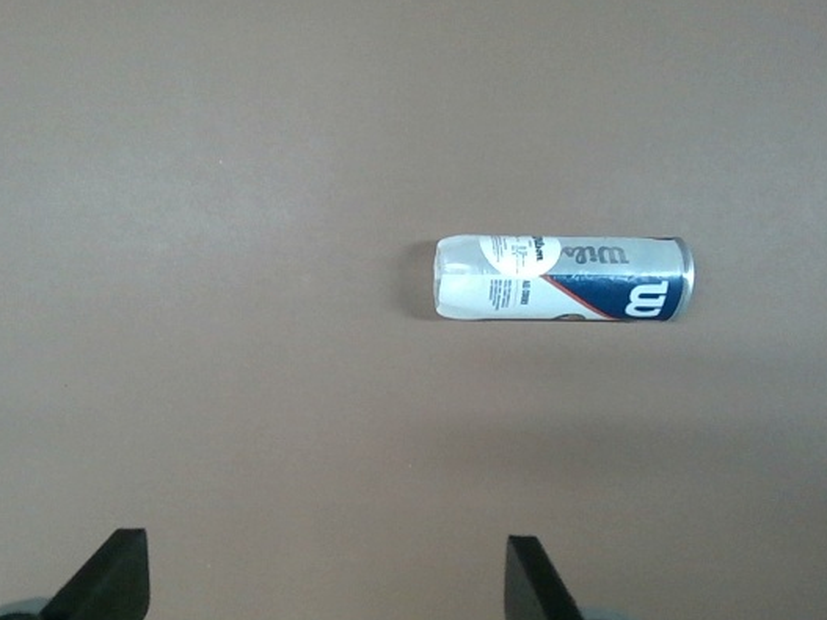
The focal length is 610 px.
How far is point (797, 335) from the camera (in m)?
0.584
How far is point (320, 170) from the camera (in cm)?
57.8
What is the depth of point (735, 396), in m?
0.592
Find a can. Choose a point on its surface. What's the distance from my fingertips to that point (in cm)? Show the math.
Where the fingertips would meet: at (327, 569), depth ≈ 16.4 cm
Can: at (609, 278), depth ≈ 50.9 cm
Forward = object depth - fingertip depth = 50.9 - 16.4 = 34.5 cm
Right of the fingertips ≈ 21.5 cm
Down from the fingertips ≈ -11.3 cm
Straight-line distance = √(forward² + right² + down²) = √(34.5² + 21.5² + (-11.3)²) = 42.2 cm
